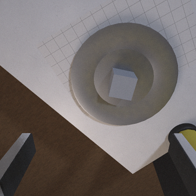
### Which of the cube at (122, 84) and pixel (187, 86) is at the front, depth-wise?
The cube at (122, 84).

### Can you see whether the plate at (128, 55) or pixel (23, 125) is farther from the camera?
Pixel (23, 125).

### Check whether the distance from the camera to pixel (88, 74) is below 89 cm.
Yes.

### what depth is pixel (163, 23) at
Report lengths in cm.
34.9 cm.

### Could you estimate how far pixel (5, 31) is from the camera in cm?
36.8 cm.

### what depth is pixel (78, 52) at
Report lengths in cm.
36.7 cm.

